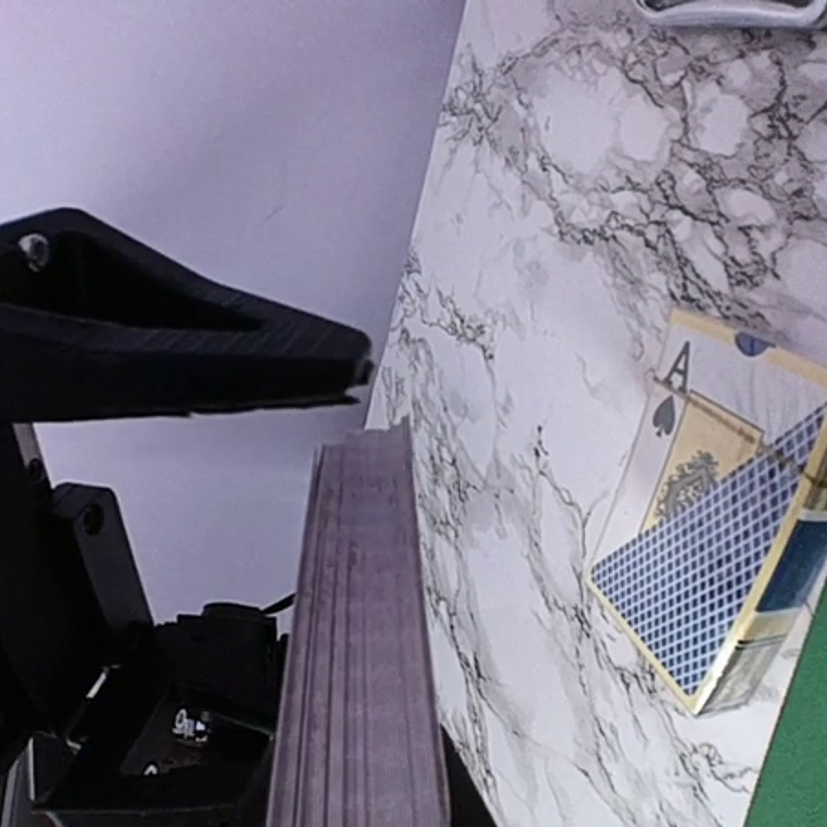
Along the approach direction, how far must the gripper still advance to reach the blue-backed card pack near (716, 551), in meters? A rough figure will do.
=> Around 0.05 meters to go.
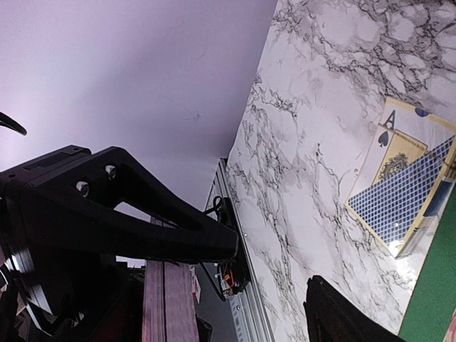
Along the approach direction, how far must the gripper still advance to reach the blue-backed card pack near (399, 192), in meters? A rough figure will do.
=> Around 0.05 meters to go.
